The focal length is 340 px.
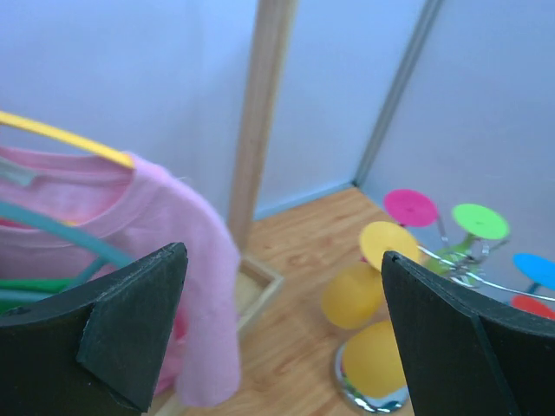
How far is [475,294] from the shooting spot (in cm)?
9.4

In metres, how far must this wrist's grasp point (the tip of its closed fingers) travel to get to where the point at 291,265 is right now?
0.654

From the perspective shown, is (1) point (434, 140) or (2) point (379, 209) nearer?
(1) point (434, 140)

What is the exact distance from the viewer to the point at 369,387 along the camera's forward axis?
16.53 inches

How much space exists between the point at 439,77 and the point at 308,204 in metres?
0.465

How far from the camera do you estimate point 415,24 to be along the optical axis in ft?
2.695

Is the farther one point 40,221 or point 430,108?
point 430,108

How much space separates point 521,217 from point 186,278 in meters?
0.790

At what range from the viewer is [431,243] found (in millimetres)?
985

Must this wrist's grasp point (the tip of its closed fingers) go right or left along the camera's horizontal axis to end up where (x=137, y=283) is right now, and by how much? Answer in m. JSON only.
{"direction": "left", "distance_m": 0.043}

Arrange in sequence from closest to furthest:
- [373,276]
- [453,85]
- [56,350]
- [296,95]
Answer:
[56,350], [373,276], [296,95], [453,85]

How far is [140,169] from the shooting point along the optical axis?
22.7cm

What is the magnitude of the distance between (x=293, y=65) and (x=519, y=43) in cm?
46.4

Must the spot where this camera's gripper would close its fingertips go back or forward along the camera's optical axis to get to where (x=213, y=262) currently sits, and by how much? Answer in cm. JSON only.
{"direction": "forward", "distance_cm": 13.6}

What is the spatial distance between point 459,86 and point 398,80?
0.524 ft

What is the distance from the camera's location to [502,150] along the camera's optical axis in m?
0.763

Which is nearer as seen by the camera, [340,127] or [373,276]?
[373,276]

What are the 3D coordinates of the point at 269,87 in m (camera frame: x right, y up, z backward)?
(-0.019, 0.168, -0.463)

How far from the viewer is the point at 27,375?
0.060 m

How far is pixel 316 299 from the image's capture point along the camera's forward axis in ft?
2.415

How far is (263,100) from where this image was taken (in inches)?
18.76

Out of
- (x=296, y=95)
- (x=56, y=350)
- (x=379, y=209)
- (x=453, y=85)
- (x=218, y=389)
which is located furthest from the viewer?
(x=379, y=209)

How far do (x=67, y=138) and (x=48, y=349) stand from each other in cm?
18.9

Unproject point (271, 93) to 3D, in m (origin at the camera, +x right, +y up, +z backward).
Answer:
(-0.015, 0.163, -0.468)

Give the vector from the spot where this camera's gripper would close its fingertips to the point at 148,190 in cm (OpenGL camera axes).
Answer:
(-9.3, 3.3, -8.7)

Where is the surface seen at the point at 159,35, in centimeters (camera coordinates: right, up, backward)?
(-18.4, 26.1, -49.8)

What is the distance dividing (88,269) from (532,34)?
33.72 inches
